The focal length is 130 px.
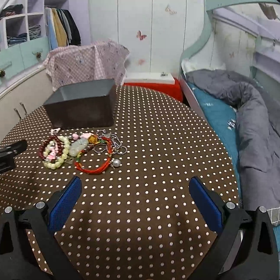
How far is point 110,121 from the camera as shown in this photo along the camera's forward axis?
250 millimetres

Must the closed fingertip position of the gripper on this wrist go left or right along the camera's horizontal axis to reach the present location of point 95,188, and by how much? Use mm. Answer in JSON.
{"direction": "left", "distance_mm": 56}

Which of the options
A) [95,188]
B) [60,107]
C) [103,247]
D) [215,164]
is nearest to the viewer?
[103,247]

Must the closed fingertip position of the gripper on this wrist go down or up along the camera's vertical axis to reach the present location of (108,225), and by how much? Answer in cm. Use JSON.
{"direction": "down", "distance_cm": 6.2}

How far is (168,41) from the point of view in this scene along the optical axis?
48.87 inches

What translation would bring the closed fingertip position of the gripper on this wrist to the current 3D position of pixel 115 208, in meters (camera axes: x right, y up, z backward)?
(-0.025, -0.046, -0.016)

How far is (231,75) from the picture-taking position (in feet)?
3.487

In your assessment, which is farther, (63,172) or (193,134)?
(193,134)

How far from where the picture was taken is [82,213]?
0.136 metres

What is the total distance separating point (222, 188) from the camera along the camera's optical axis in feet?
0.519

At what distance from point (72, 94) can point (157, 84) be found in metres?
1.247

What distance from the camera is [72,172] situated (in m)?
0.181

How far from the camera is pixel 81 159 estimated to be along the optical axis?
199 millimetres

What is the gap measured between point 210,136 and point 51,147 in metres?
0.305

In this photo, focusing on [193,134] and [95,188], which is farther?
[193,134]

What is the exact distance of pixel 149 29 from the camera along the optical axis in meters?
1.143

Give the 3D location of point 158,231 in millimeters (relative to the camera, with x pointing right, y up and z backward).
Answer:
(22, -103, -124)

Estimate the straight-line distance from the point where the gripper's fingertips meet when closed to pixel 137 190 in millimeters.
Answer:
45

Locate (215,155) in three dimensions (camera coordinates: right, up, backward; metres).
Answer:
(0.131, -0.027, -0.203)

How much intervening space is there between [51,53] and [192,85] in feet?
4.360

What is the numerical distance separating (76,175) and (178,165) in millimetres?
154

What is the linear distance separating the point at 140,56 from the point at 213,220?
1716mm

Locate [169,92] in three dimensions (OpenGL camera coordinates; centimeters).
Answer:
(32.2, 51.4, -137.4)

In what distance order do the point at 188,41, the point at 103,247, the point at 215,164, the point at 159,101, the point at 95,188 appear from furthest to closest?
the point at 188,41 > the point at 159,101 > the point at 215,164 > the point at 95,188 > the point at 103,247

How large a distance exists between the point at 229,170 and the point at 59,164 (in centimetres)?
27.7

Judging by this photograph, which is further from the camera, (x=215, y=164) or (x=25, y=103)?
(x=25, y=103)

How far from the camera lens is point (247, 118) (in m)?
0.532
